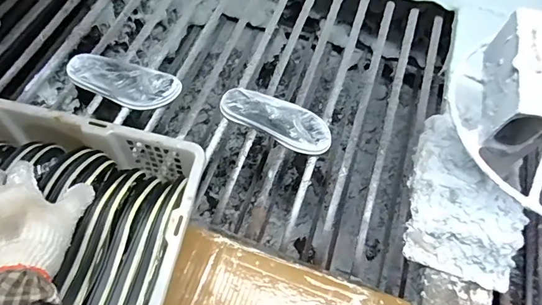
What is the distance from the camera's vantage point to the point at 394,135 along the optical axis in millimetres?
1482

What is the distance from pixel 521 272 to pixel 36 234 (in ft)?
3.847

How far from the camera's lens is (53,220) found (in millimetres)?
412

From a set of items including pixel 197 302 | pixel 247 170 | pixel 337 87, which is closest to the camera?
pixel 197 302

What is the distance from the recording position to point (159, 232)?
19.07 inches

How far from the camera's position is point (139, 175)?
21.30 inches

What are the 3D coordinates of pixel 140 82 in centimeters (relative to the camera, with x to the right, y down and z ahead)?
(-27.1, -14.5, 81.6)

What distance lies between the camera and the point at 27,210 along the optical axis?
1.314 ft

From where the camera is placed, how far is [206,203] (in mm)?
1318

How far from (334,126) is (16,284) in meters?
1.174

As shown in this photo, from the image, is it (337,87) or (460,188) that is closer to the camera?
(460,188)

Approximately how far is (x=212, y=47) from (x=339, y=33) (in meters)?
0.442

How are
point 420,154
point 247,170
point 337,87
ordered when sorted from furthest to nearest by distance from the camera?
point 247,170 → point 337,87 → point 420,154

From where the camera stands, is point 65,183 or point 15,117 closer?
point 65,183

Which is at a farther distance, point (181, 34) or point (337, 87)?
point (181, 34)

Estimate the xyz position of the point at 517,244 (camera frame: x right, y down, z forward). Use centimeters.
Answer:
(38.9, 14.6, 62.1)

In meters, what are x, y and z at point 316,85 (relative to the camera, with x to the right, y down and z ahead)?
(0.164, -0.243, 1.432)

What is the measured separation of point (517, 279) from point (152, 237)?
1040mm

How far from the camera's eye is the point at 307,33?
1.452 m

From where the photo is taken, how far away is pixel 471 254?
24.17 inches

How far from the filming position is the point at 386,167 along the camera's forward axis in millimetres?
1445

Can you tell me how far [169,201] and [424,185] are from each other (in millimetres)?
417

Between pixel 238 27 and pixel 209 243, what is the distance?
0.932 metres
